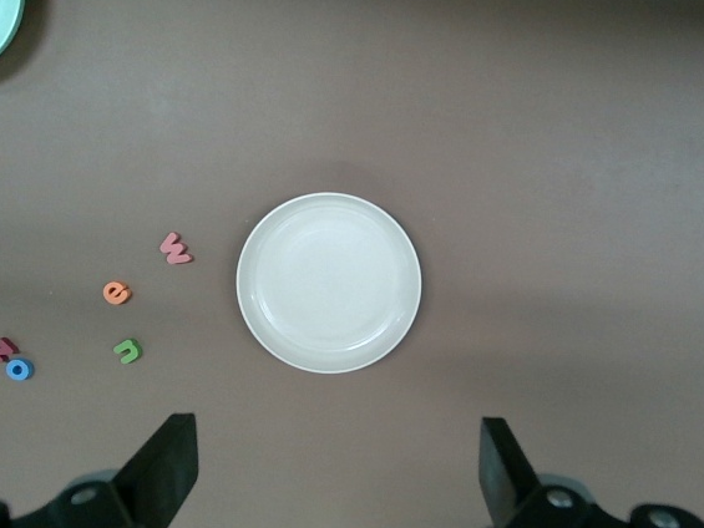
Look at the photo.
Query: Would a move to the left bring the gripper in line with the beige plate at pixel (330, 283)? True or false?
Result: True.
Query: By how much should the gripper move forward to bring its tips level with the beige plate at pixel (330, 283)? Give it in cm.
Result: Approximately 37.4 cm.
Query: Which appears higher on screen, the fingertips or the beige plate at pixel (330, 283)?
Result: The beige plate at pixel (330, 283).
